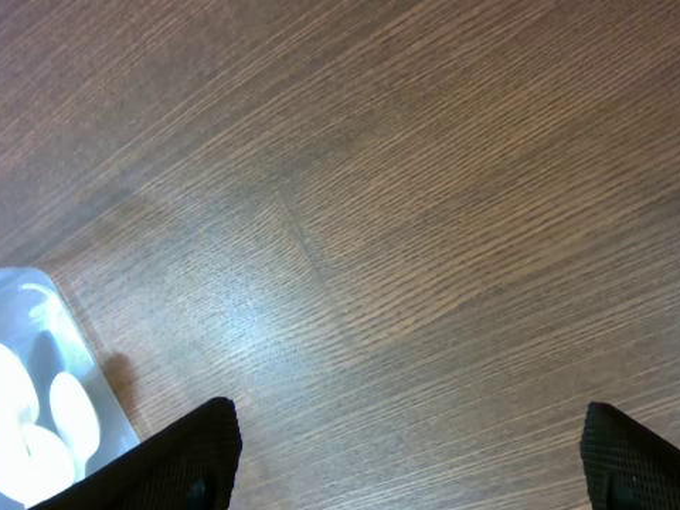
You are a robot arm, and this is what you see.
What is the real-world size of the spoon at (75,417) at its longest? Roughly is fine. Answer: About 56mm
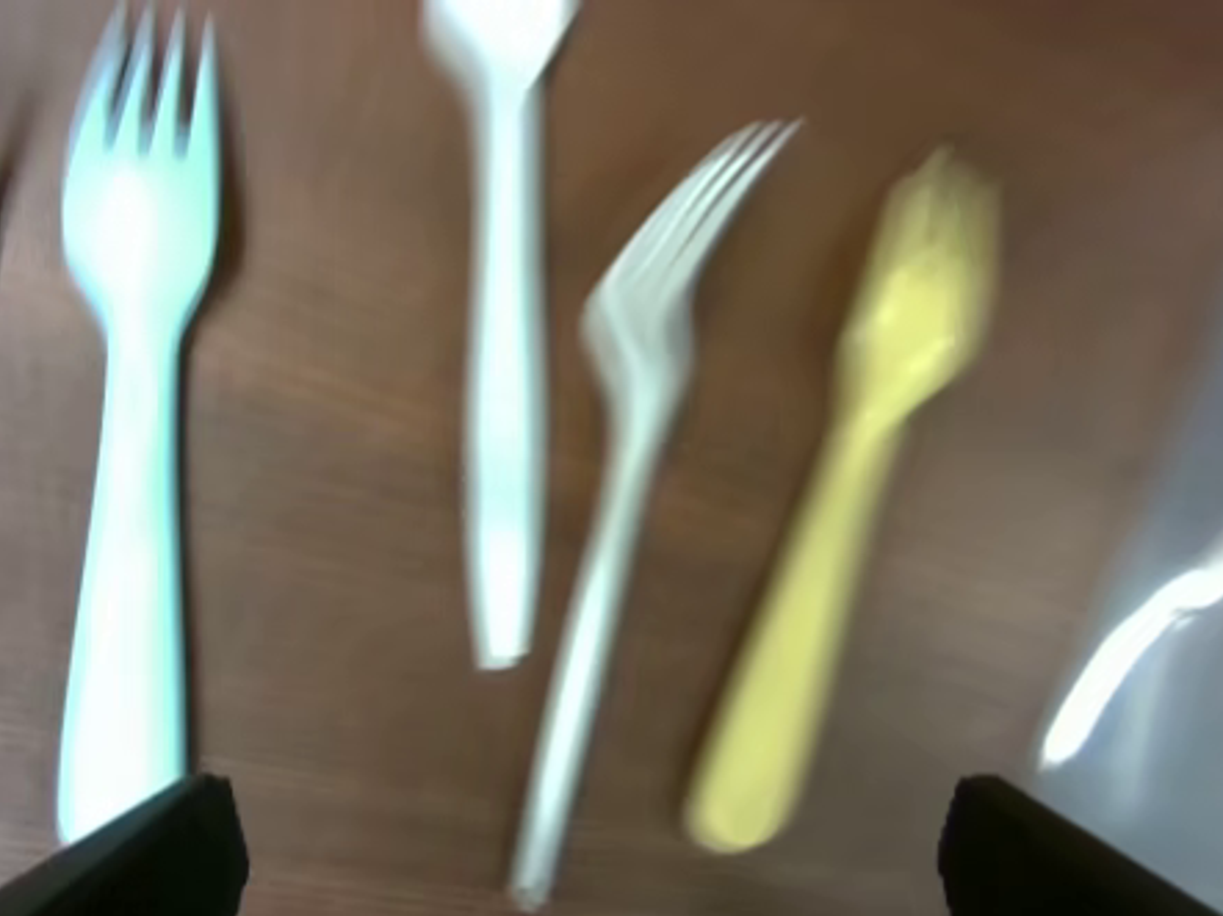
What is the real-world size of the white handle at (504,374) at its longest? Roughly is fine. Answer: About 118mm
